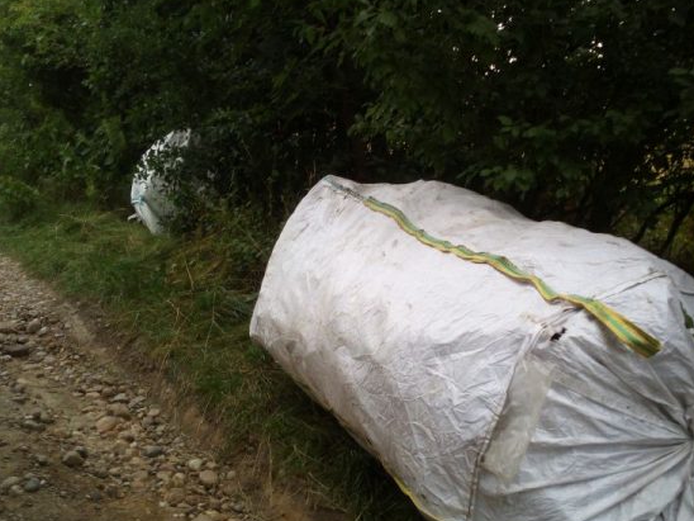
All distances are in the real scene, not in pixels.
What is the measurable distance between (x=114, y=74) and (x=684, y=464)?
488cm

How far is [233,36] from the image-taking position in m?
4.28

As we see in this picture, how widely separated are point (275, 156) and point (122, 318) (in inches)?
61.2

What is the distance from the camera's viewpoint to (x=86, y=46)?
5498 millimetres

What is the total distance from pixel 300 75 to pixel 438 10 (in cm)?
159

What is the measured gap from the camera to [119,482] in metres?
2.87

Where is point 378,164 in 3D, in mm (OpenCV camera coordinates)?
(206, -636, 4308)

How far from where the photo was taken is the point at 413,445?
6.57 ft

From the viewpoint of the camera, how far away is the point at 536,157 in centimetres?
264

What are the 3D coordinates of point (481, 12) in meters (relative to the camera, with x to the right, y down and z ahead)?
(0.57, -1.05, 2.76)

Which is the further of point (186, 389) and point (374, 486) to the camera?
point (186, 389)

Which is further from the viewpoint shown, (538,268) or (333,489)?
(333,489)

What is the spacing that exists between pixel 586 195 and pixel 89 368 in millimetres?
2942

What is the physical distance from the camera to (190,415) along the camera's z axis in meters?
3.33

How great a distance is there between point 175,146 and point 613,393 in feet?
13.8

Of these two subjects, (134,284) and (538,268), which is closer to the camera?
(538,268)

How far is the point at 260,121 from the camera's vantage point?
4530 millimetres

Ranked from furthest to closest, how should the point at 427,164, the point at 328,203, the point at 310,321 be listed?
the point at 427,164
the point at 328,203
the point at 310,321

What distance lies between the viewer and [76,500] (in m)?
2.69

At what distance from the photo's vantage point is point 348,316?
2.33m

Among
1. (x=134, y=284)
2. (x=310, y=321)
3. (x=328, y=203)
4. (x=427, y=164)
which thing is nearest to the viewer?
(x=310, y=321)

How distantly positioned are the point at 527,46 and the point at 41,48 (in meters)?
5.83

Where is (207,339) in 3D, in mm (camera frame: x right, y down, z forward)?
(-794, 447, 3710)
